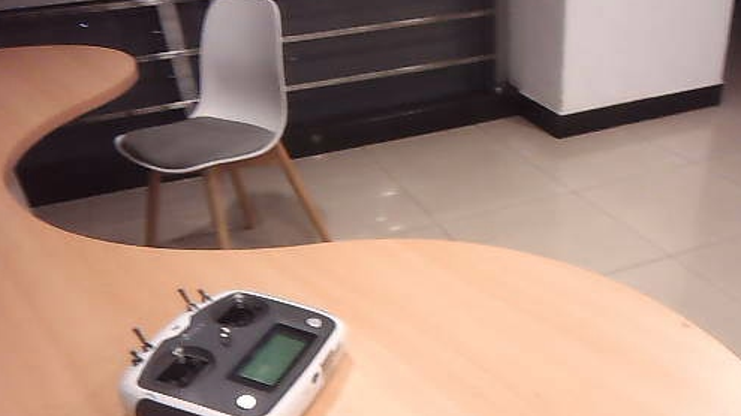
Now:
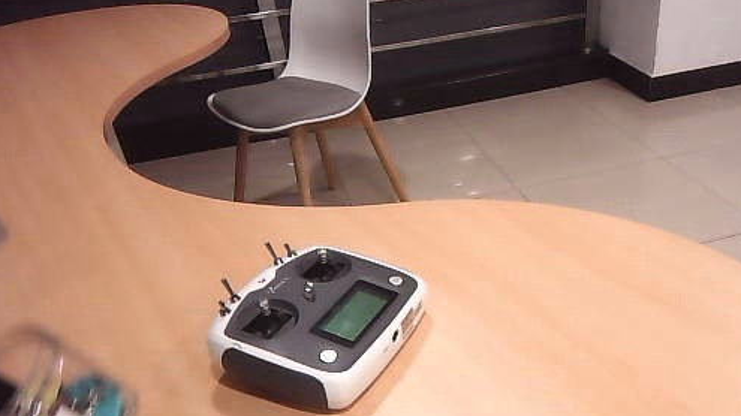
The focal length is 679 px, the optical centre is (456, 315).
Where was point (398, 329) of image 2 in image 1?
[319, 371]
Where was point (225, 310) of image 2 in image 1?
[137, 360]
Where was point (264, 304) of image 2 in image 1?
[178, 352]
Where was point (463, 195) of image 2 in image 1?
[383, 230]
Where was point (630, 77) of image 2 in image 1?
[540, 114]
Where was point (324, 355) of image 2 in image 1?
[241, 401]
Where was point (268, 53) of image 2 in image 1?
[179, 92]
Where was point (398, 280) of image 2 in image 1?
[317, 322]
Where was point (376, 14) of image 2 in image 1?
[290, 53]
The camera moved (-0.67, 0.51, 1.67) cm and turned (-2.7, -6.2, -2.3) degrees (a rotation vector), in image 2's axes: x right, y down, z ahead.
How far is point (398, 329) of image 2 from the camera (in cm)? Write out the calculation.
Same point in image 1: (319, 371)
Lens distortion: small
Without the rotation = (319, 371) rotated by (2.7, 6.2, 2.3) degrees = (393, 334)
Disparity in x = 393 - 398 = -5 px, too small to triangulate
Depth ≈ 61.6 cm
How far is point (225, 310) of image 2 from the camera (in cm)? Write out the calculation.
Same point in image 1: (137, 360)
Lens distortion: small
Without the rotation = (137, 360) rotated by (2.7, 6.2, 2.3) degrees = (222, 316)
Disparity in y = 316 - 310 = 6 px, too small to triangulate
Depth ≈ 60.7 cm
